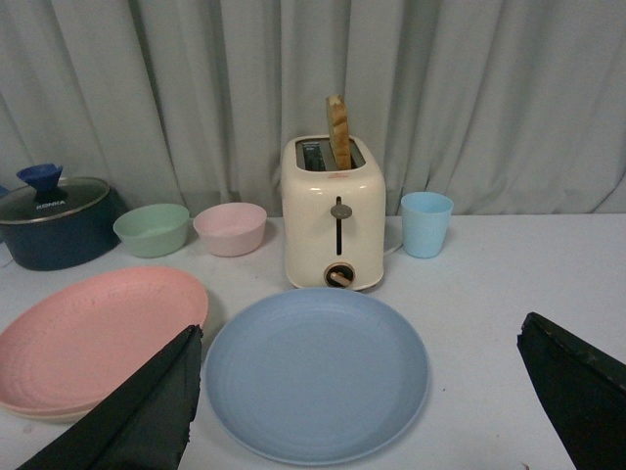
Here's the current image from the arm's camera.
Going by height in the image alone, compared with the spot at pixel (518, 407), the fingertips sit higher.
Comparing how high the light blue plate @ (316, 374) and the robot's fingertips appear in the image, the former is lower.
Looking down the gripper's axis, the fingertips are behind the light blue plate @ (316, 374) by 20.6 centimetres.
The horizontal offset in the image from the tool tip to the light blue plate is 0.6 centimetres left.
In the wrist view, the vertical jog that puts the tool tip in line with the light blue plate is 25.6 centimetres down.
